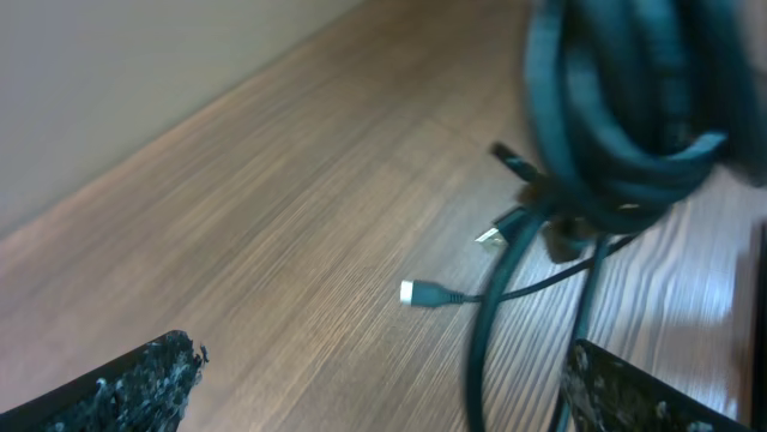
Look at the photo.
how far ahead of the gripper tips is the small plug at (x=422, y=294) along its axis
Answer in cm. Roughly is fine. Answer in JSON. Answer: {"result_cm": 26}
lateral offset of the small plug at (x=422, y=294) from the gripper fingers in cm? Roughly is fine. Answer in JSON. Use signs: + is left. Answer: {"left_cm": -4}
